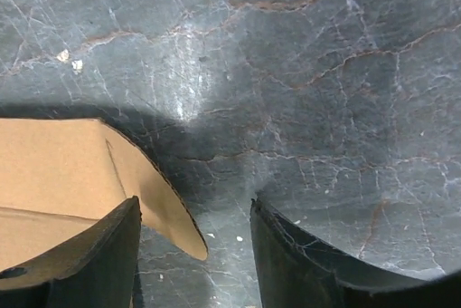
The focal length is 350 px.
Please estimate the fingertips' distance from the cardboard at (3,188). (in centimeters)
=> 11.2 cm.
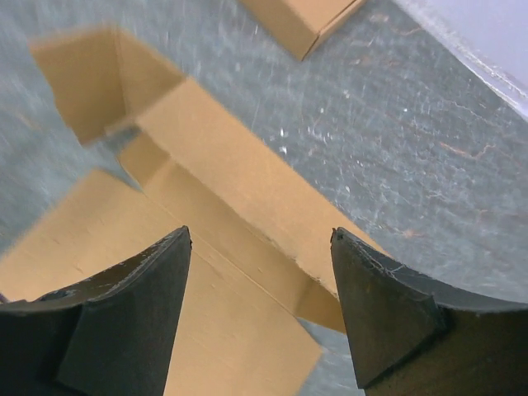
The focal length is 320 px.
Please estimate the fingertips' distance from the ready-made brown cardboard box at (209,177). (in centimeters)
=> 9.4 cm.
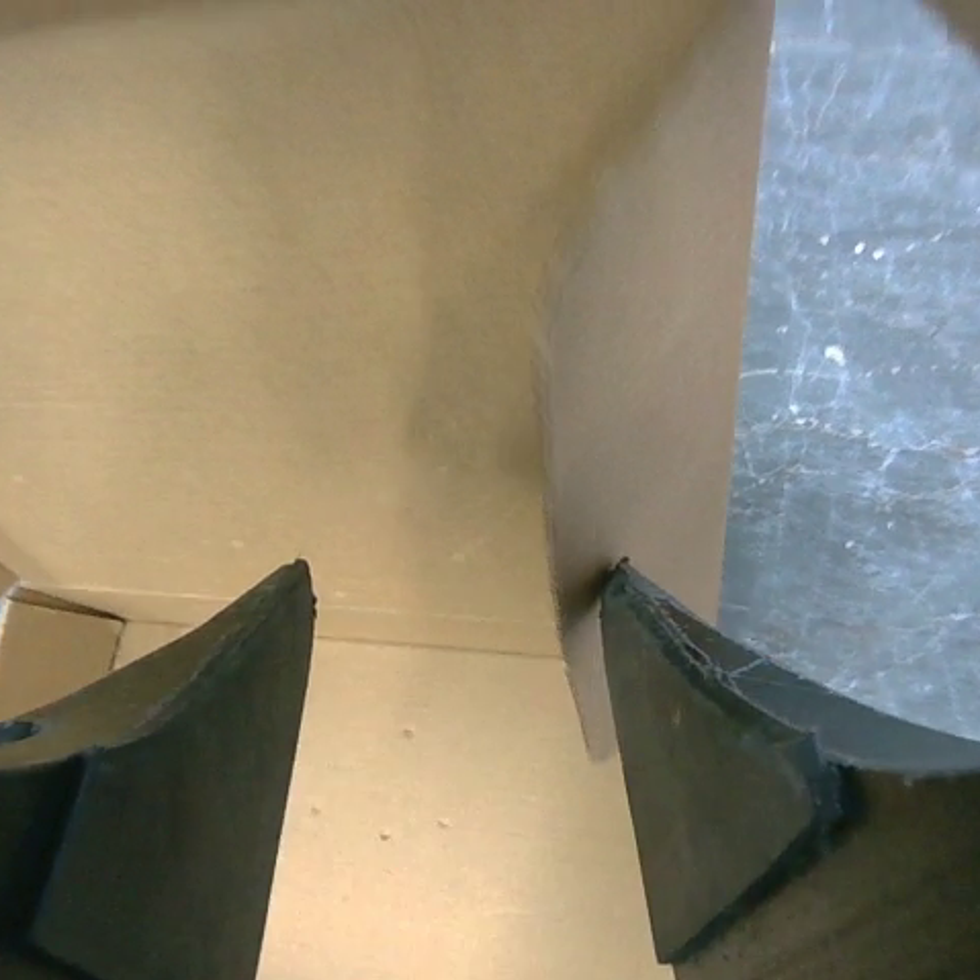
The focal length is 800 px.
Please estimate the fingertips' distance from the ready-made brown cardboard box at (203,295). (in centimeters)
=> 7.5 cm.
